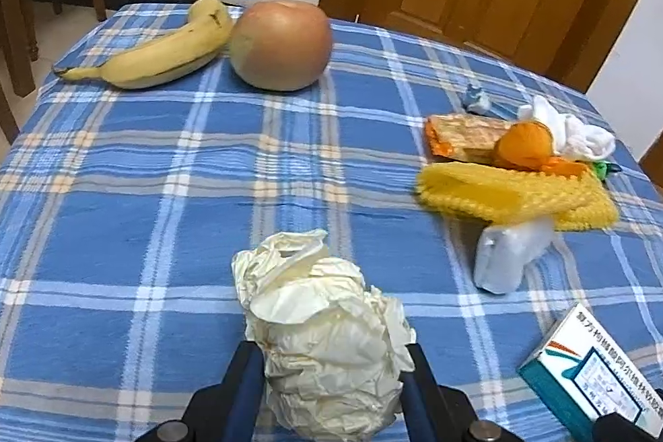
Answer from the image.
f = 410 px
Q1. Is it accurate to tell a viewer of this photo that the white pouch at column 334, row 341 sits on the left side of the banana?
A1. no

Q2. Which vertical edge of the picture, left or right, is nearest to the banana?
A2. left

Q3. Suppose a lens blur is added that grows stronger with distance from the camera. Which of the banana or the white pouch would be less blurred?
A3. the white pouch

